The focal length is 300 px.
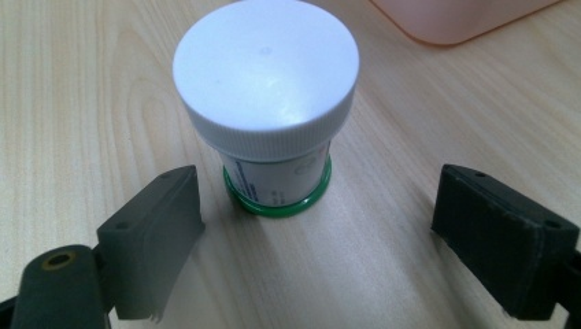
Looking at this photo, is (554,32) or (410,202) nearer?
(410,202)

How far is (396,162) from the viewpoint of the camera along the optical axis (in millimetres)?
113

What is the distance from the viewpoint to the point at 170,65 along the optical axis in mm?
140

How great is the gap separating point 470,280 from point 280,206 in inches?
2.55

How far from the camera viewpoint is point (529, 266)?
0.198 ft

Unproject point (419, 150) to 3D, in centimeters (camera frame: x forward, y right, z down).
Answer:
(11.6, 5.1, -0.5)

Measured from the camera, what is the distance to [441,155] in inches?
4.50

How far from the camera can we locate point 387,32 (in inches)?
5.80

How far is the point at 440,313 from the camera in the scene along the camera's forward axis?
0.292 feet

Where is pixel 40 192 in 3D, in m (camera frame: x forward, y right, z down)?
(0.110, -0.092, 0.011)

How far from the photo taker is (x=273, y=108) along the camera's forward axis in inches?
2.28

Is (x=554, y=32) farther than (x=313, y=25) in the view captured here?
Yes

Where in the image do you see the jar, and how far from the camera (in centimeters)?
[270, 103], 5.9 centimeters

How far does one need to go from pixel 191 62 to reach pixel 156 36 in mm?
106

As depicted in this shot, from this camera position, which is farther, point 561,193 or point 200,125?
point 561,193

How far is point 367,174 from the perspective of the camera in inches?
4.38

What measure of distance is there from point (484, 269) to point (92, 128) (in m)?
0.145

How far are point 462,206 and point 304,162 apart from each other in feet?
0.142
